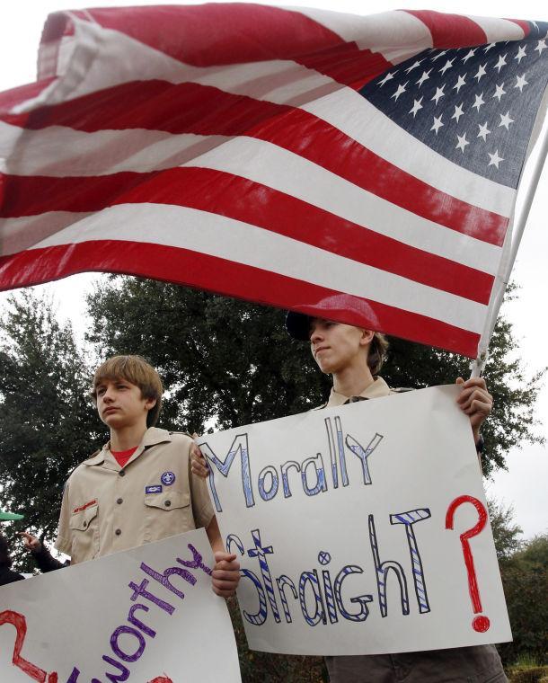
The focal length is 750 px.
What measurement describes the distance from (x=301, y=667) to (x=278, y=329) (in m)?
13.5

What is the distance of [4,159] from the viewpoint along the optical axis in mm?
1847

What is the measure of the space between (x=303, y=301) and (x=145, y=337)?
19.7 meters

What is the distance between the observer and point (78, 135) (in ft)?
6.38

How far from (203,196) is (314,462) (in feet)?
3.22

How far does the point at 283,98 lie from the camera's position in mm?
2447

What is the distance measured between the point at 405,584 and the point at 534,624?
1140cm

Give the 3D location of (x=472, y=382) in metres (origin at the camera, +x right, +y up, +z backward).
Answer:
(0.63, -0.13, -2.39)

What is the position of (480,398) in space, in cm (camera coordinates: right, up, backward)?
(65, -18, -237)

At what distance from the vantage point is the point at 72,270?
2293 mm

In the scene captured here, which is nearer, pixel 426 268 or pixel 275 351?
pixel 426 268

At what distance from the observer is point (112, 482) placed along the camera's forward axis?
3.11 metres

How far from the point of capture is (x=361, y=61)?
96.7 inches

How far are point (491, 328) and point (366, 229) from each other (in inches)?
21.6

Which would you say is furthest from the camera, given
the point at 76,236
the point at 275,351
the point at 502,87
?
the point at 275,351

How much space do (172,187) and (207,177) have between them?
14cm

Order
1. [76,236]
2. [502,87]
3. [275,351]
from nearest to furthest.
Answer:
[76,236] → [502,87] → [275,351]

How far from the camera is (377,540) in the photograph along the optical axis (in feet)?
7.85

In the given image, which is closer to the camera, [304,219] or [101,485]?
[304,219]

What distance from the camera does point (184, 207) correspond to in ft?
8.16

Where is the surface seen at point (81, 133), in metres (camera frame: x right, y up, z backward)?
(-0.50, 0.54, -1.95)

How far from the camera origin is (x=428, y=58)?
2.66 meters

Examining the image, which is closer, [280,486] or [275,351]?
[280,486]
